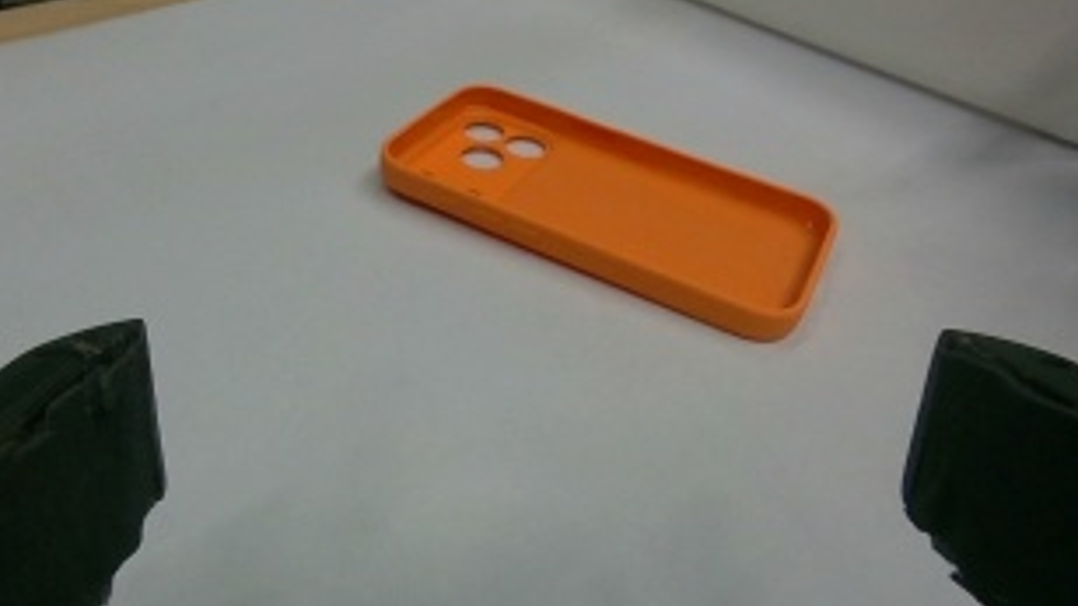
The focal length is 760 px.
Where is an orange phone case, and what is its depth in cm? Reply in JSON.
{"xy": [677, 229], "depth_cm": 26.8}
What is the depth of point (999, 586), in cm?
7.4
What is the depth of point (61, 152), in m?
0.288
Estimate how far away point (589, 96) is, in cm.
34.1
